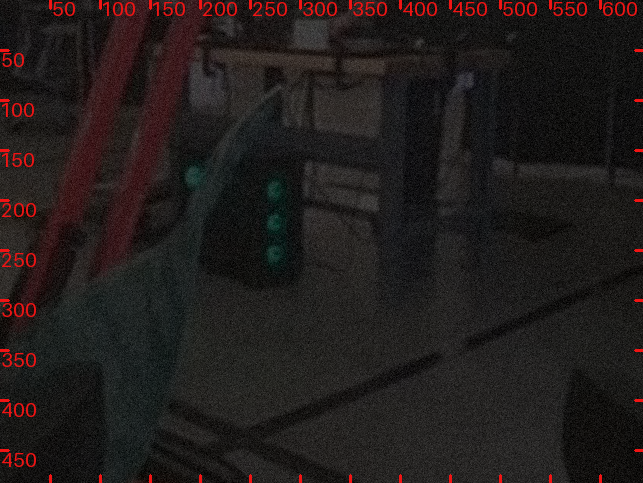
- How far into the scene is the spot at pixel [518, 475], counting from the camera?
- 2.31 m.
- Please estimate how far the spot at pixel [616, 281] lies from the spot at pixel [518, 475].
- 1.70 m.
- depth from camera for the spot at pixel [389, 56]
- 3.26 m.
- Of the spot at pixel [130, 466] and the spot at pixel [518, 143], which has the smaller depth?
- The spot at pixel [130, 466].
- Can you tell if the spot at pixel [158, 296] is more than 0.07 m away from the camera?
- Yes.
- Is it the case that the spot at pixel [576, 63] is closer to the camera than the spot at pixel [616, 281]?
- No.
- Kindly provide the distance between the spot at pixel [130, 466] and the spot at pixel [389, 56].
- 3.17 m.
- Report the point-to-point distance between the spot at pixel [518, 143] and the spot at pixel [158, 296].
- 4.60 m.
